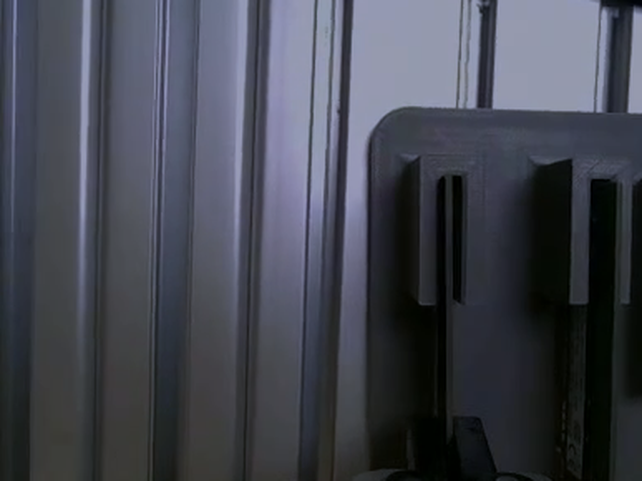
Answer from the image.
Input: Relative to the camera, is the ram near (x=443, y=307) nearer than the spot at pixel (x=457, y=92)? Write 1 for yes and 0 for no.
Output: 1
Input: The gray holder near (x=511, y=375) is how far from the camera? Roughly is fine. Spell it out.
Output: Seventeen centimetres
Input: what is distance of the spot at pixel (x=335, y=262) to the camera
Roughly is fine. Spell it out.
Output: Eighteen centimetres
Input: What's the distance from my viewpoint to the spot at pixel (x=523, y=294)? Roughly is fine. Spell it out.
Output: Seventeen centimetres
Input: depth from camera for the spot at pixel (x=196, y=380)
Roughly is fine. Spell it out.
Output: Eighteen centimetres
